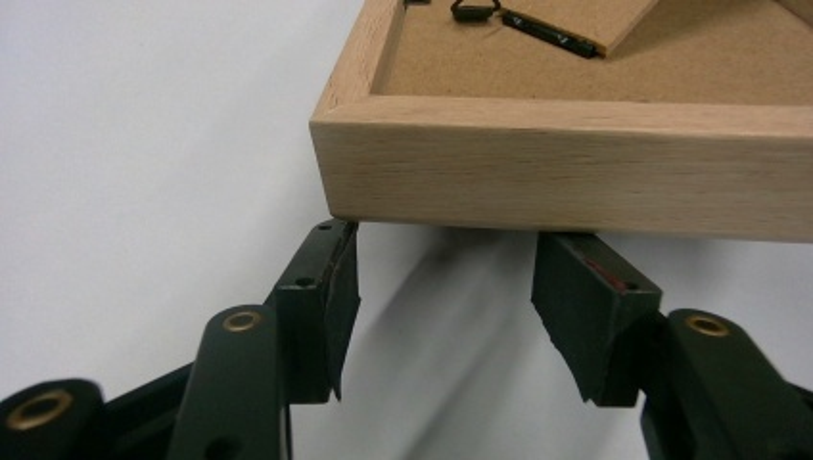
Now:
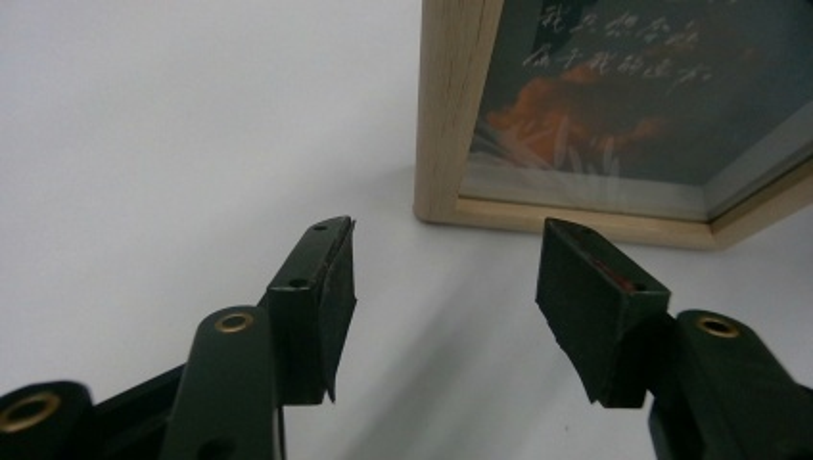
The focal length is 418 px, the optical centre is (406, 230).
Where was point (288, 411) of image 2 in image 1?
hidden
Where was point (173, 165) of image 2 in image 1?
[127, 95]
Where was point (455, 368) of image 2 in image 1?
[431, 272]
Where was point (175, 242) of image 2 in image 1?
[130, 170]
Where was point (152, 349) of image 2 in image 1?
[108, 276]
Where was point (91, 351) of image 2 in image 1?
[44, 282]
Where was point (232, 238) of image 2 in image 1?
[190, 161]
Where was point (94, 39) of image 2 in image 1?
out of view
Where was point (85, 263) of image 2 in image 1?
[37, 198]
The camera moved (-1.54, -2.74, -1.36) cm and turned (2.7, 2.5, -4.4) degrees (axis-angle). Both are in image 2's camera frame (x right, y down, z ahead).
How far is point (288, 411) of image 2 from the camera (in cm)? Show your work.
Same point in image 1: hidden, so can't triangulate
Depth by eye ≈ 13.2 cm
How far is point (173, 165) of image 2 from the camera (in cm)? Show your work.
Same point in image 1: (127, 95)
Lens distortion: small
Corrected for the turn = (127, 95) rotated by (-2.7, -2.5, 4.4) degrees = (115, 91)
Parallax in y = 91 − 165 = -74 px
Pixels from centre = 91 − 230 = -139 px
Depth = (focal length × move down − pixels from centre × move ahead) ÷ parallax = (418 × (-2.74) − (-139) × (-1.36)) ÷ (-74) = (-1145.32 − 189.04) ÷ (-74) = -1334.36 ÷ (-74) = 18.0 cm
